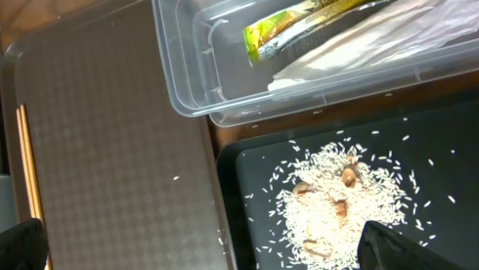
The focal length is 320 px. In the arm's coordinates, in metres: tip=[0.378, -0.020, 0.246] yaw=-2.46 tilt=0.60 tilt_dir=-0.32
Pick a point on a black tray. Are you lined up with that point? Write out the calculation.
Black tray: pixel (462, 123)
Going straight down, the gripper lands at: (282, 181)
Offset right in the image ≈ 0.157 m
Offset up in the image ≈ 0.057 m
Image right, in the arm's axes = (cos(yaw), sin(yaw)) = (cos(-2.46), sin(-2.46)) = (-0.777, -0.630)
Image up, in the arm's axes = (-sin(yaw), cos(yaw)) = (0.630, -0.777)
Move = offset right · image right + offset up · image up = 0.157 · (-0.777, -0.630) + 0.057 · (0.630, -0.777) = (-0.086, -0.143) m
Goal = tip + move = (0.378, -0.020) + (-0.086, -0.143) = (0.292, -0.163) m
Length of the move = √((-0.086)² + (-0.143)²) = 0.167 m
Lined up (within 0.02 m)? 0.167 ≥ 0.02, so no
